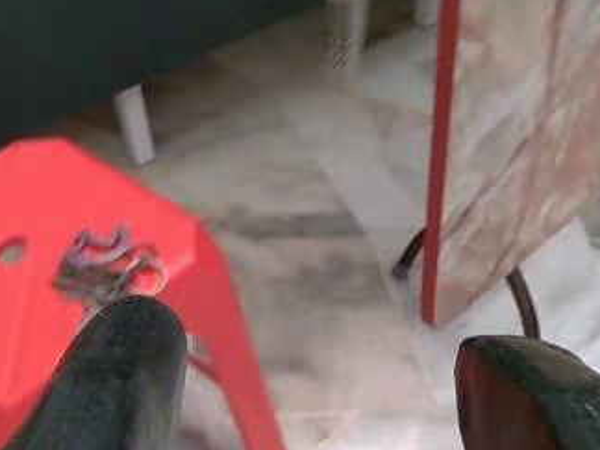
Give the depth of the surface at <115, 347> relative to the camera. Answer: The camera is 7.8 cm from the surface at <115, 347>.
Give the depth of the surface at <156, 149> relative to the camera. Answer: The camera is 147.2 cm from the surface at <156, 149>.
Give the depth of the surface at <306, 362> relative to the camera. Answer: The camera is 109.3 cm from the surface at <306, 362>.
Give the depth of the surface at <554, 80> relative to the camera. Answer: The camera is 74.8 cm from the surface at <554, 80>.
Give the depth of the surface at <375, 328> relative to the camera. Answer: The camera is 113.4 cm from the surface at <375, 328>.
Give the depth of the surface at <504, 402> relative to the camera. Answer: The camera is 8.5 cm from the surface at <504, 402>.
